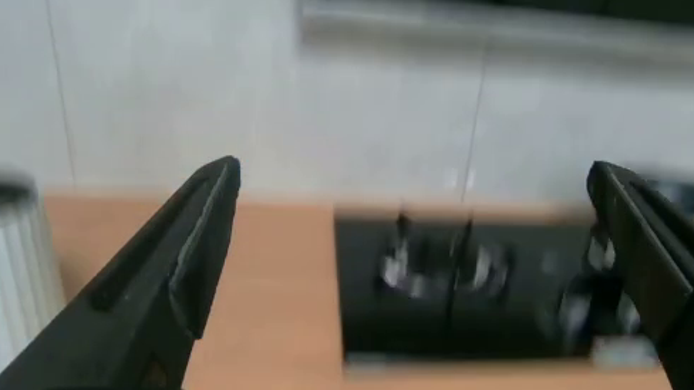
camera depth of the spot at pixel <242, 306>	0.616m.
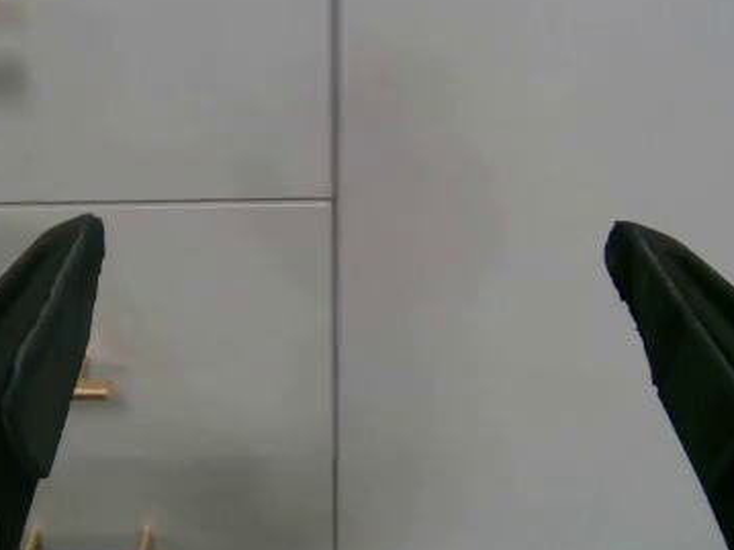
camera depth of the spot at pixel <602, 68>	0.299m.
